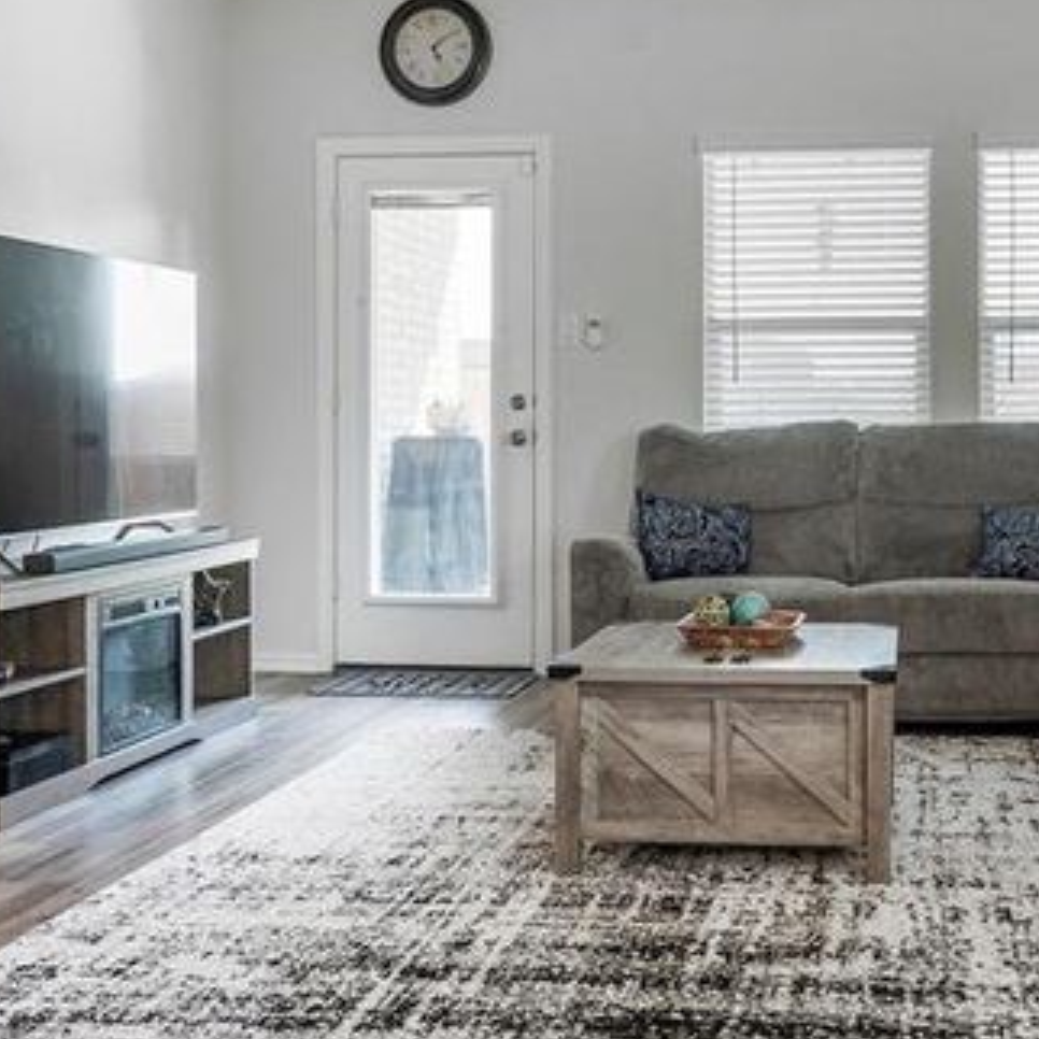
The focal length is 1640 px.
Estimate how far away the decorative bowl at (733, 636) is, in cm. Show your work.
Edge pixels: (678, 631), (805, 622)
True size ~ 29.6 cm
Apparent size = sqrt((805 - 678)**2 + (631 - 622)**2) = 127 px
Depth = focal length * true size / apparent size = 1640 * 29.6 / 127 = 382.2 cm
